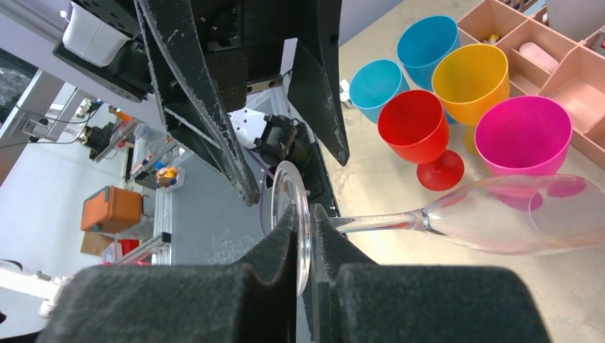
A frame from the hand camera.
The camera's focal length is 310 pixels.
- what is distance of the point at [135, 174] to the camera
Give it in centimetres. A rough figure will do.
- ~125 centimetres
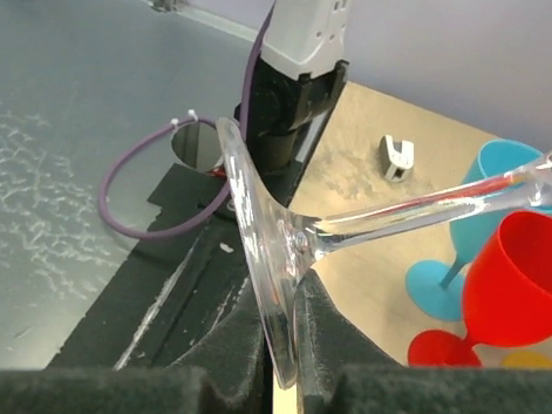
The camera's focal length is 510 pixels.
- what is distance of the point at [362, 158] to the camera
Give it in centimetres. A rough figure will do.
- ~65 centimetres
